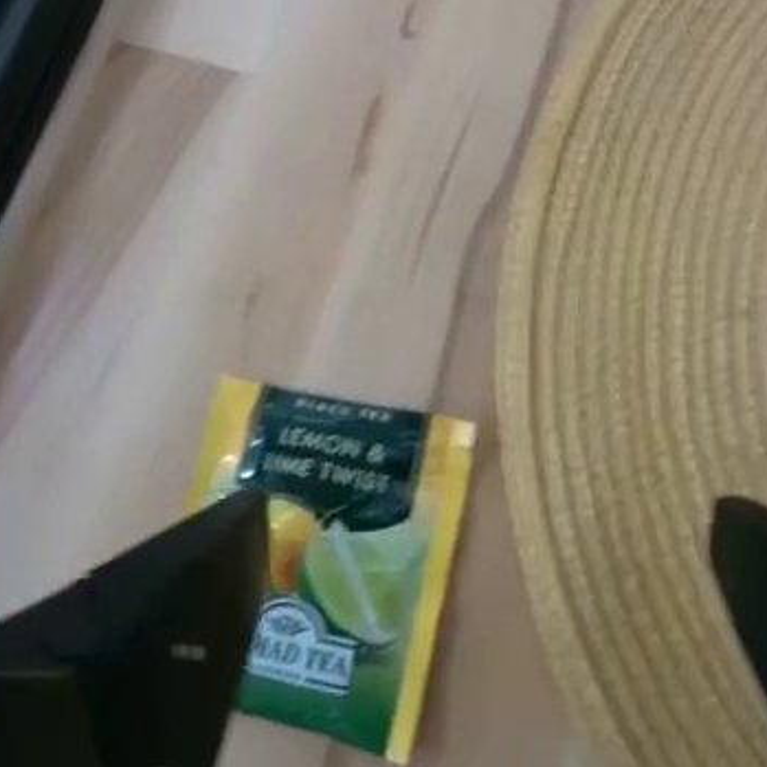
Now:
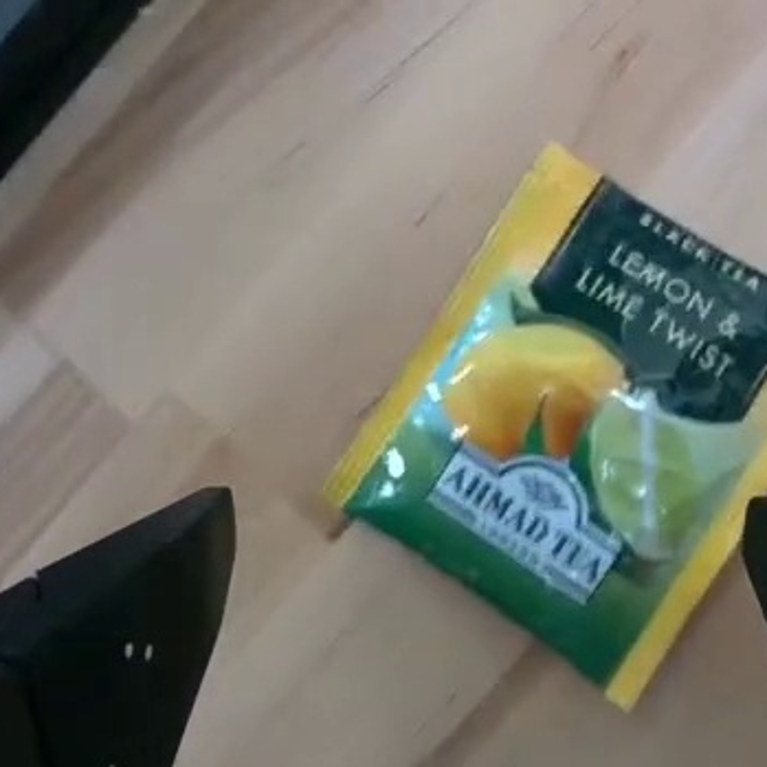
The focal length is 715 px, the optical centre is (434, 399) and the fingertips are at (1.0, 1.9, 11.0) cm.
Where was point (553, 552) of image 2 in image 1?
[308, 665]
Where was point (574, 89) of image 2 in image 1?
[227, 331]
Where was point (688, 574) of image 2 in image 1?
[416, 643]
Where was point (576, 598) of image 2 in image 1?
[338, 693]
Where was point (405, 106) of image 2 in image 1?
[119, 387]
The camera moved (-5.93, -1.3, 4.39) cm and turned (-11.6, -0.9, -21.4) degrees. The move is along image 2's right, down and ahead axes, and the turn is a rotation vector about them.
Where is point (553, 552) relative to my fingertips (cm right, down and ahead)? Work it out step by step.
Match in image 1: (308, 665)
Lens distortion: small
Corrected for the turn = (308, 665) rotated by (11.6, 0.9, 21.4) degrees = (267, 454)
Disparity in x = 267 − 553 = -286 px
Pixels from centre = 267 − 434 = -167 px
Depth = (focal length × move right − pixels from centre × move ahead) ÷ disparity = (715 × (-5.93) − (-167) × 4.39) ÷ (-286) = (-4239.95 − (-733.13)) ÷ (-286) = -3506.82 ÷ (-286) = 12.3 cm
Right of the camera = (x − centre x) × depth ÷ focal length = (553 − 434) × 12.3 ÷ 715 = 2.0 cm
Down from the camera = (y − centre y) × depth ÷ focal length = (552 − 399) × 12.3 ÷ 715 = 2.6 cm
Offset = (right, down, depth) − fingertips = (2.0, 2.6, 12.3) − (1.0, 1.9, 11.0) = (1.0, 0.7, 1.3) cm
Between the fingers? maybe
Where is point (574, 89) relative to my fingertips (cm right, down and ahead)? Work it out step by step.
Match in image 1: (227, 331)
Lens distortion: small
Corrected for the turn = (227, 331) rotated by (11.6, 0.9, 21.4) degrees = (297, 110)
Disparity in x = 297 − 574 = -277 px
Pixels from centre = 297 − 434 = -137 px
Depth = (focal length × move right − pixels from centre × move ahead) ÷ disparity = (715 × (-5.93) − (-137) × 4.39) ÷ (-277) = (-4239.95 − (-601.43)) ÷ (-277) = -3638.52 ÷ (-277) = 13.1 cm
Right of the camera = (x − centre x) × depth ÷ focal length = (574 − 434) × 13.1 ÷ 715 = 2.6 cm
Down from the camera = (y − centre y) × depth ÷ focal length = (89 − 399) × 13.1 ÷ 715 = -5.7 cm
Offset = (right, down, depth) − fingertips = (2.6, -5.7, 13.1) − (1.0, 1.9, 11.0) = (1.6, -7.6, 2.1) cm
Between the fingers? no
